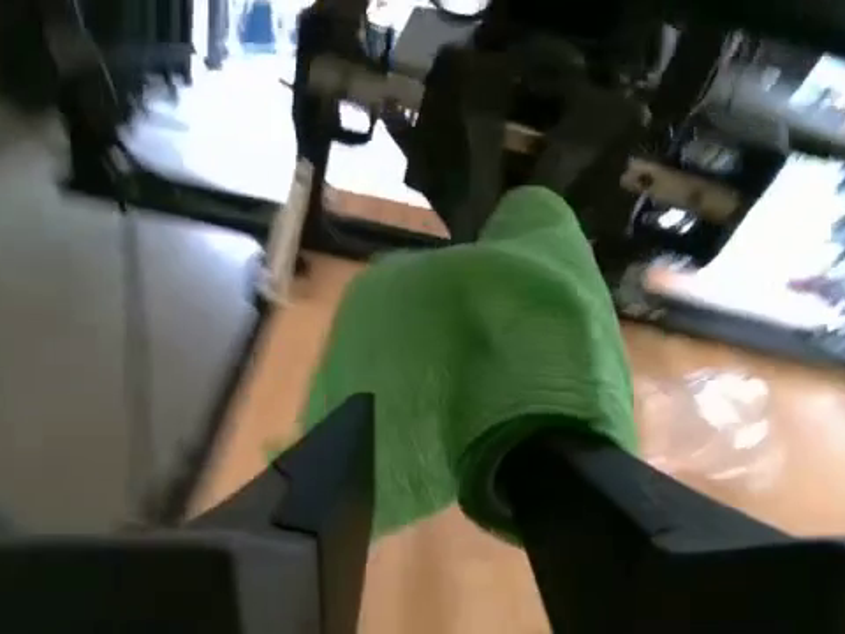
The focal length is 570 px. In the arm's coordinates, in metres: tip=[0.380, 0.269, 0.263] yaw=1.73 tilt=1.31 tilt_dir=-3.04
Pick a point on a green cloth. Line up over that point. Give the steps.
Green cloth: at (476, 337)
Spot straight below the gripper: (444, 417)
Error right in the picture: about 0.000 m
Error up in the picture: about -0.001 m
Picture right, in the arm's axes = (cos(yaw), sin(yaw)) = (cos(1.73), sin(1.73)) = (-0.159, 0.987)
Picture up, in the arm's axes = (-sin(yaw), cos(yaw)) = (-0.987, -0.159)
Move = error right * picture right + error up * picture up = 0.000 * (-0.159, 0.987) + (-0.001) * (-0.987, -0.159) = (0.001, 0.000) m
Target = tip + move = (0.380, 0.269) + (0.001, 0.000) = (0.381, 0.269) m
Distance to move = sqrt(0.001^2 + 0.000^2) = 0.001 m
Lined up to begin with (within 0.02 m)? 0.001 < 0.02, so yes
